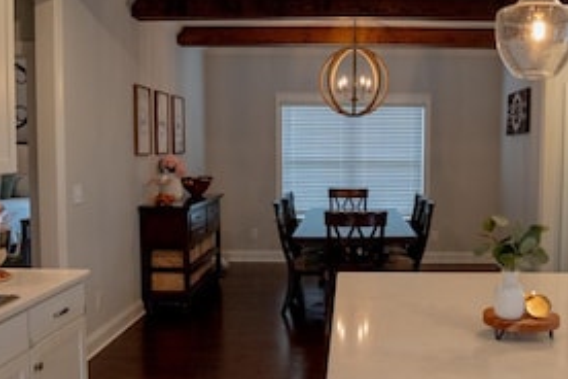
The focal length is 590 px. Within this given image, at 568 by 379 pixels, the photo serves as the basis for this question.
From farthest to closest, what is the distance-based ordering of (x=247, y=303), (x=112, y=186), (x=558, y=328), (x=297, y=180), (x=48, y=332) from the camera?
(x=297, y=180) → (x=247, y=303) → (x=112, y=186) → (x=48, y=332) → (x=558, y=328)

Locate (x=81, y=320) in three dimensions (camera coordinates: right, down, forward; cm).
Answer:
(-85, 56, 265)

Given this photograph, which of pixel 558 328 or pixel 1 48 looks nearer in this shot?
pixel 558 328

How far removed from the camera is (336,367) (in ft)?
5.07

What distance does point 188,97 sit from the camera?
6.69 metres

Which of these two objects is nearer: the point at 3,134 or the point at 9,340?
the point at 9,340

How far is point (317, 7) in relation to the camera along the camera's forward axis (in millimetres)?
4672

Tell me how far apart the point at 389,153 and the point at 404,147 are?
0.19 metres

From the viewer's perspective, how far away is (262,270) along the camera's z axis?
22.3 feet

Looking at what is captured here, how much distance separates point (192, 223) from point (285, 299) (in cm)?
106

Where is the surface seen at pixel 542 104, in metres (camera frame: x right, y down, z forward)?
(2.44, -0.80, 5.29)

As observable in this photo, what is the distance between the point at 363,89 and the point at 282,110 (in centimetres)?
197

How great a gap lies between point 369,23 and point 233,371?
373cm

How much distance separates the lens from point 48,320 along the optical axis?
238 centimetres

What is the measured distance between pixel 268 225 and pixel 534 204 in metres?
3.22

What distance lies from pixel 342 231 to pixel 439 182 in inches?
119

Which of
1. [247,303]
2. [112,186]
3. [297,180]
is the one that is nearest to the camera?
[112,186]

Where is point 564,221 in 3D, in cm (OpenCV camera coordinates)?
(264, 30, 525)

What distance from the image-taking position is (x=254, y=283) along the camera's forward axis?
6.21 m

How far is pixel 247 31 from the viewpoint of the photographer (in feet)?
19.9

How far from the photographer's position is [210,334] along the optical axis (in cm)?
451

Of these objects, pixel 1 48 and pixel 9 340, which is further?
pixel 1 48

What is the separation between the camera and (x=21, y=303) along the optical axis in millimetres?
2174
